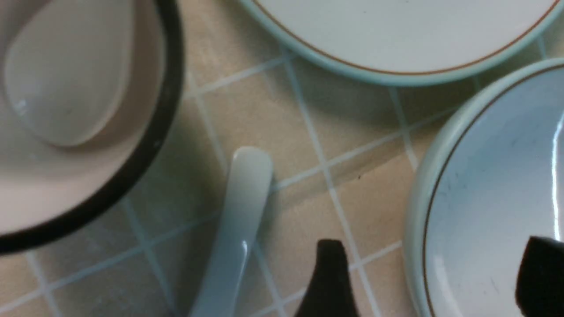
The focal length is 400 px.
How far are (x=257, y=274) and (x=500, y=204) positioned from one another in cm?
11.8

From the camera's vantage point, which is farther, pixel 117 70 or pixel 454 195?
pixel 454 195

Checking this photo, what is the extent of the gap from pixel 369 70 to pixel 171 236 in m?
0.103

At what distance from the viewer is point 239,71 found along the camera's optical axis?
0.533 ft

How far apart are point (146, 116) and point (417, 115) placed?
0.128 metres

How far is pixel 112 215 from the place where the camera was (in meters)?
0.157

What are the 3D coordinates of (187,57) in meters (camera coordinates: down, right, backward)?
(-0.043, -0.040, -0.158)

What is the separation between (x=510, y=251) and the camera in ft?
0.636

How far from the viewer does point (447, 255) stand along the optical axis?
7.32 inches

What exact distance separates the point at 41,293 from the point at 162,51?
0.398 feet

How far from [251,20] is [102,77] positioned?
0.200 feet

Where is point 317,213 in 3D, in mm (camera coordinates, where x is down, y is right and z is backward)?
(21, 12, -175)

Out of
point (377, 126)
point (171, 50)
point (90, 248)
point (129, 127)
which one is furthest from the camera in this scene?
point (377, 126)

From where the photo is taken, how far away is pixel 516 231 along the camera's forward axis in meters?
0.193

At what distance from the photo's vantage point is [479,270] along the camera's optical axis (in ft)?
0.626

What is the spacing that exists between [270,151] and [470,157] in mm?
88

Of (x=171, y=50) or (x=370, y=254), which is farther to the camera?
(x=370, y=254)

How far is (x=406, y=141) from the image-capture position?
0.180 m

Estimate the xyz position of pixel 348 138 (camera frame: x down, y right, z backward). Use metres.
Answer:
(-0.012, 0.025, -0.174)

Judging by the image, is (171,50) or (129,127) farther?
(129,127)

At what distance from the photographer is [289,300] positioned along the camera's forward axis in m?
0.176

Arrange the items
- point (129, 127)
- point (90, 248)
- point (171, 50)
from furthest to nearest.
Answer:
point (90, 248) > point (129, 127) > point (171, 50)

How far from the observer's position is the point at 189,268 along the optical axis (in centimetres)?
16.5
